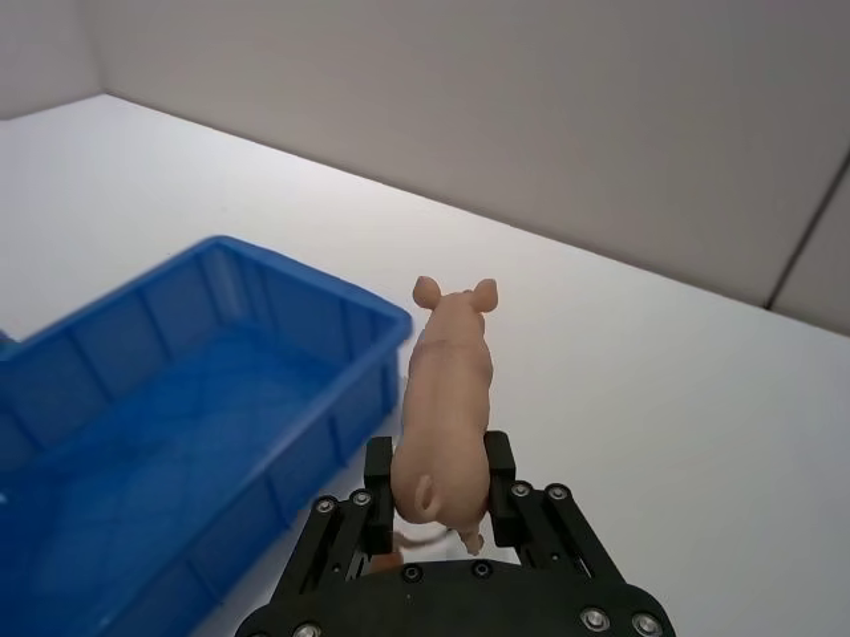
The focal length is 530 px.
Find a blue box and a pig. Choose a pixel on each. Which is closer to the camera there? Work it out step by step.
Blue box: at (183, 412), depth ≈ 34.4 cm
Pig: at (441, 470), depth ≈ 15.0 cm
Compare the depths: 15.0 < 34.4
Closer to the camera: pig
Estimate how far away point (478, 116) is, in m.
0.49
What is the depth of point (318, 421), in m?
0.26
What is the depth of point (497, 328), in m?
0.41
